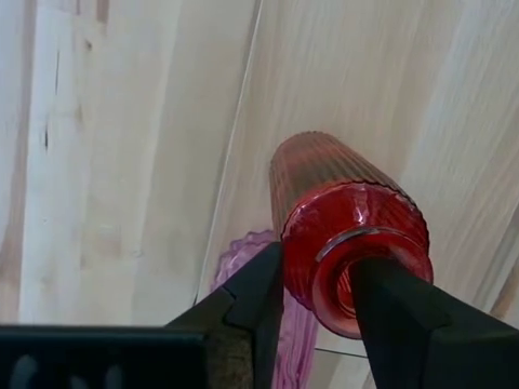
Q: left/right distance from the fingertips to the ribbed red vase at (341, 205)
Use a full sentence.
A: The TCP must translate sideways to align with the ribbed red vase at (341, 205), by 5 millimetres right.
Q: vertical distance from gripper axis to the ribbed red vase at (341, 205) (end-effector frame)? Use a full sentence.
A: In the eye-in-hand camera, the up/down gap between the gripper's aim and the ribbed red vase at (341, 205) is 18 millimetres up.
